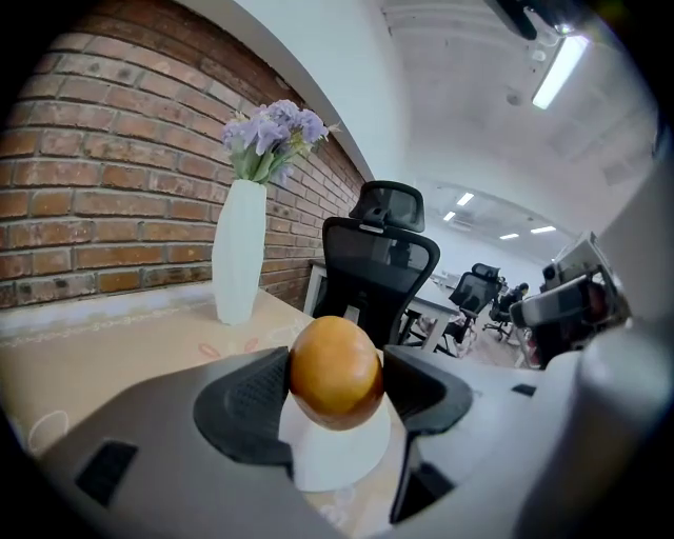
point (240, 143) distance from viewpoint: 149 mm
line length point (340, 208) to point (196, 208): 895 mm
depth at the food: 68 mm
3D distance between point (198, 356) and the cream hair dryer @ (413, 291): no cream hair dryer in this image
